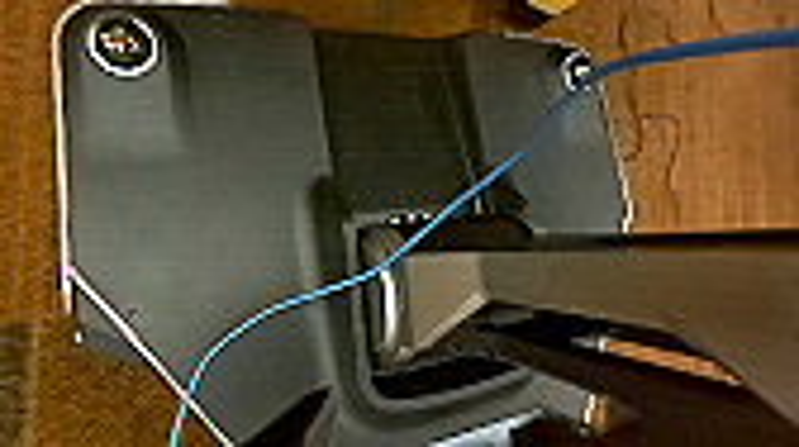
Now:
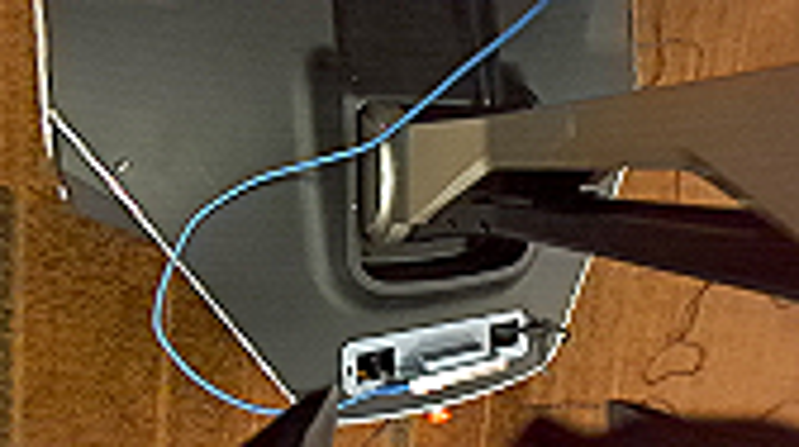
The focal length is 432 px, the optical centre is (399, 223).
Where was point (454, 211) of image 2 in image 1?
[458, 335]
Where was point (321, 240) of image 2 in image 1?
[330, 362]
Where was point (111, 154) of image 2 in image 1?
[126, 301]
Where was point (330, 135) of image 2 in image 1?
[333, 259]
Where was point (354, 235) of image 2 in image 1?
[363, 355]
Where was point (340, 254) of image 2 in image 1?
[350, 377]
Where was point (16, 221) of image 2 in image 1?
[30, 354]
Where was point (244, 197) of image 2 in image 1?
[255, 330]
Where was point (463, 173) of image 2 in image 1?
[462, 305]
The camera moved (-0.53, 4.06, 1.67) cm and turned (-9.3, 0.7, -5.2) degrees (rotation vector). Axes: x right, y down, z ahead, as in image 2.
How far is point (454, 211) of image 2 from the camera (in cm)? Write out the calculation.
In image 1: (458, 335)
Lens distortion: small
With the camera's turn undone = (458, 335) rotated by (9.3, -0.7, 5.2) degrees = (444, 267)
Shift in y = 267 - 211 = 56 px
Pixels from centre = 267 - 223 = 44 px
Depth = (focal length * move down - pixels from centre * move ahead) / shift = (432 * 4.06 - 44 * 1.67) / 56 = (1753.92 - 73.48) / 56 = 1680.44 / 56 = 30.0 cm
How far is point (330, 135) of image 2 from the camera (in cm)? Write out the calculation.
In image 1: (333, 259)
Lens distortion: small
With the camera's turn undone = (333, 259) rotated by (9.3, -0.7, 5.2) degrees = (328, 182)
Shift in y = 182 - 135 = 47 px
Pixels from centre = 182 - 223 = -41 px
Depth = (focal length * move down - pixels from centre * move ahead) / shift = (432 * 4.06 - (-41) * 1.67) / 47 = (1753.92 - (-68.47)) / 47 = 1822.39 / 47 = 38.8 cm
